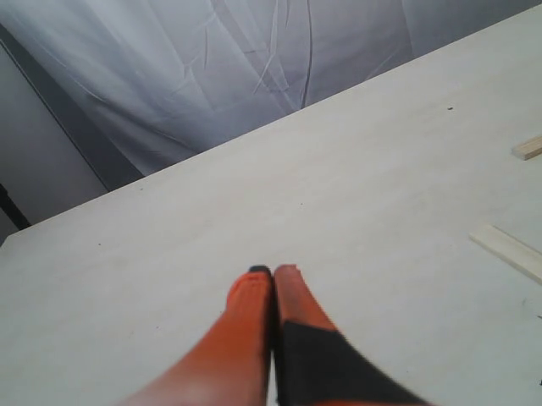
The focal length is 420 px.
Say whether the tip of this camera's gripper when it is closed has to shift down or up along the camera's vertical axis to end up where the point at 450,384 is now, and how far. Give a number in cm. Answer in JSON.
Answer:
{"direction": "down", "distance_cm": 8.9}

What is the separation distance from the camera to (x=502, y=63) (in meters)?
0.561

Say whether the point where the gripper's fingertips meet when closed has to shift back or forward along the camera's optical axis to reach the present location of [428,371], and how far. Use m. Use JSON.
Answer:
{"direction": "forward", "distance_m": 0.145}

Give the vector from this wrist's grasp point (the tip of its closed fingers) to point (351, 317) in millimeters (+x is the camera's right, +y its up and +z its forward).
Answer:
(60, -70, 200)

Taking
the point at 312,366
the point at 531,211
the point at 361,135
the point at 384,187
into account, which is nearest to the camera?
the point at 312,366

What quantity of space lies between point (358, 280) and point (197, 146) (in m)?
0.634

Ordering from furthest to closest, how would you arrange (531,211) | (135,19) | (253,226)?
(135,19), (253,226), (531,211)

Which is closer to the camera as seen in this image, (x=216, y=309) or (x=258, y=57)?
(x=216, y=309)

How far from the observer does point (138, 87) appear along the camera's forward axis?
2.703 ft

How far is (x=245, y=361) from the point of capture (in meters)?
0.071

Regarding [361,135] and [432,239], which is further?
[361,135]

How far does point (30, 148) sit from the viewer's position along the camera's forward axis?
1041 millimetres

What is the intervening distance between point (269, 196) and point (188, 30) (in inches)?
16.04

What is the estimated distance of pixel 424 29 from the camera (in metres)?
0.795

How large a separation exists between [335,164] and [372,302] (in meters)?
0.218

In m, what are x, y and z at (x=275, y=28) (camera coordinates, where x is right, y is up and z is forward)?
(0.011, 0.284, 0.761)

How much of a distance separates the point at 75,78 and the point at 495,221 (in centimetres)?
78.6

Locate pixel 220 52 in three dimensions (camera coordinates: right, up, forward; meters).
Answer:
(-0.091, 0.244, 0.776)

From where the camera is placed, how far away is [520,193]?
1.174 feet

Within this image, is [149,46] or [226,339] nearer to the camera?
[226,339]

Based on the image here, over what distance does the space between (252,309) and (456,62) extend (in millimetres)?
629

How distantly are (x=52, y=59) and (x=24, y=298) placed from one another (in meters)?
0.493

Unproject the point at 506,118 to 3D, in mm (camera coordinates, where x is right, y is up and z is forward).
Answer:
(255, 71, 455)

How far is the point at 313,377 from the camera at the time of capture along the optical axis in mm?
66

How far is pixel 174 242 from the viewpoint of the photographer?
502 mm

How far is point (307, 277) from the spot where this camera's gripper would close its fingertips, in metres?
0.259

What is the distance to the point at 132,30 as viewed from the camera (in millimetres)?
747
